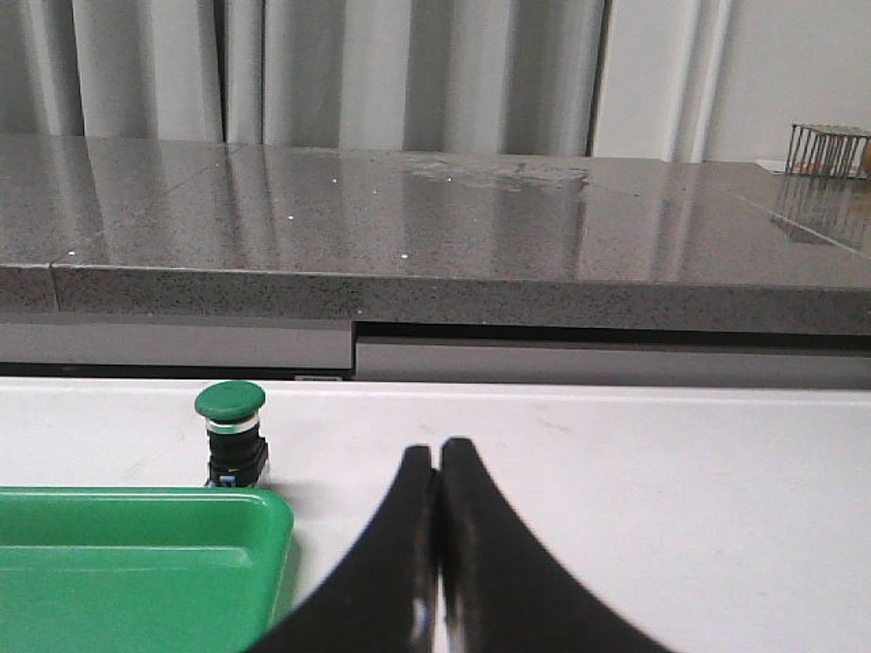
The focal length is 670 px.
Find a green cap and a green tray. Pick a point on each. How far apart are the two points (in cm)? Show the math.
Green cap: pixel (227, 400), depth ≈ 38.7 cm
Green tray: pixel (110, 570), depth ≈ 36.5 cm
Gap in the image plane ≈ 10.5 cm
Depth gap = 38.7 - 36.5 = 2.2 cm
Distance = √(gap in the image plane² + depth gap²) = √(10.5² + 2.2²) = 10.7 cm
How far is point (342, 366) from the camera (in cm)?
57.3
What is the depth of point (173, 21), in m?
1.012
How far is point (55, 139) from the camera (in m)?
1.039
